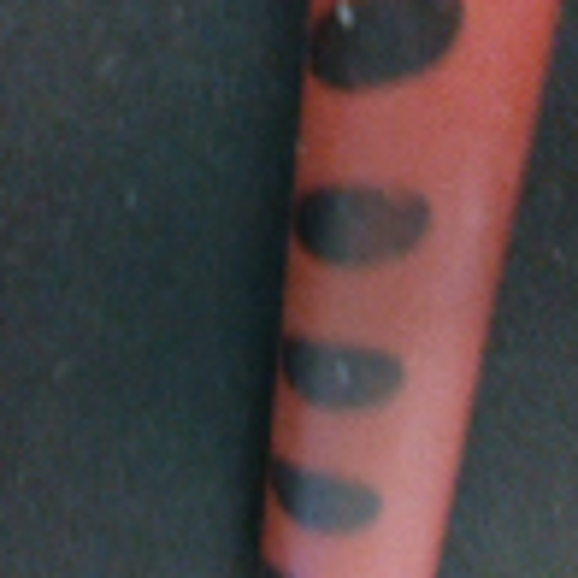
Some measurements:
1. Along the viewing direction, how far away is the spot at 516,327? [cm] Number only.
9
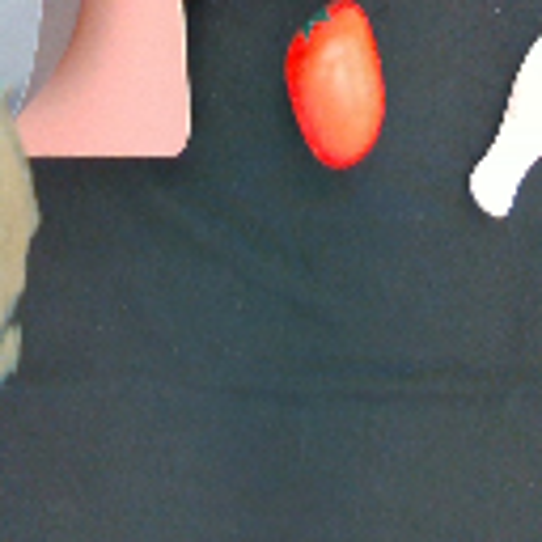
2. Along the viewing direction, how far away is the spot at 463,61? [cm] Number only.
33
